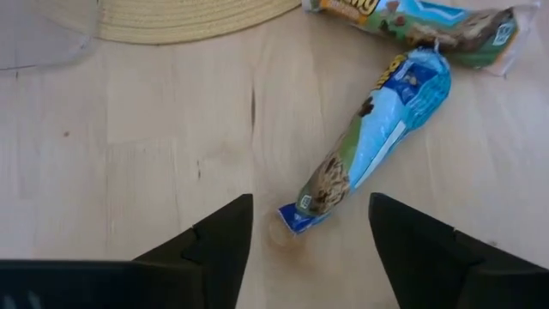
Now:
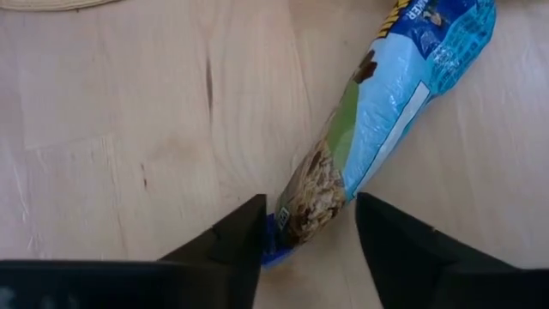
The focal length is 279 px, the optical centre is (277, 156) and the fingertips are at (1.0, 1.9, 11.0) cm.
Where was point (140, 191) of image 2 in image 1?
[194, 181]
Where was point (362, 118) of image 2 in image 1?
[362, 139]
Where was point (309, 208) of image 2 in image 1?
[326, 192]
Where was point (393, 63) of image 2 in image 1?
[384, 106]
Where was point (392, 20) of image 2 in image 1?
[384, 78]
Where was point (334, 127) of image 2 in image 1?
[344, 143]
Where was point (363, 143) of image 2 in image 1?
[362, 155]
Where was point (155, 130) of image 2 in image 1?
[209, 137]
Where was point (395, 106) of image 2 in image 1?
[384, 134]
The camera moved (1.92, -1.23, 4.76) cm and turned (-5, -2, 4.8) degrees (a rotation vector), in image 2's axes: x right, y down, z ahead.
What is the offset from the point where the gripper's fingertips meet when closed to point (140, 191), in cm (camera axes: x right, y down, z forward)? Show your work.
Same point in image 1: (194, 181)
Lens distortion: small
With the camera's turn undone = (194, 181) rotated by (5, 2, -4.8) degrees = (206, 163)
Disparity in x = 206 − 140 = 66 px
Pixels from centre = 206 − 277 = -71 px
Depth = (focal length × move right − pixels from centre × move ahead) / disparity = (279 × 1.92 − (-71) × 4.76) / 66 = (535.68 − (-337.96)) / 66 = 873.64 / 66 = 13.2 cm
Right of the camera = (x − centre x) × depth / focal length = (140 − 277) × 13.2 / 279 = -6.5 cm
Down from the camera = (y − centre y) × depth / focal length = (191 − 156) × 13.2 / 279 = 1.7 cm
From the fingertips = (right, down, depth) − fingertips = (-6.5, 1.7, 13.2) − (1.0, 1.9, 11.0) = (-7.5, -0.2, 2.2) cm
If I closed now, would that point be between the fingertips? no
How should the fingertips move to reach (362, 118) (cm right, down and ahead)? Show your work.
Same point in image 1: (362, 139)
Lens distortion: small
With the camera's turn undone = (362, 139) rotated by (5, 2, -4.8) degrees = (371, 106)
Disparity in y = 106 − 118 = -12 px
Pixels from centre = 106 − 156 = -50 px
Depth = (focal length × move down − pixels from centre × move ahead) / disparity = (279 × (-1.23) − (-50) × 4.76) / (-12) = (-343.17 − (-238)) / (-12) = -105.17 / (-12) = 8.8 cm
Right of the camera = (x − centre x) × depth / focal length = (362 − 277) × 8.8 / 279 = 2.7 cm
Down from the camera = (y − centre y) × depth / focal length = (118 − 156) × 8.8 / 279 = -1.2 cm
From the fingertips = (right, down, depth) − fingertips = (2.7, -1.2, 8.8) − (1.0, 1.9, 11.0) = (1.7, -3.1, -2.2) cm
If I closed now, would that point be between the fingertips? no
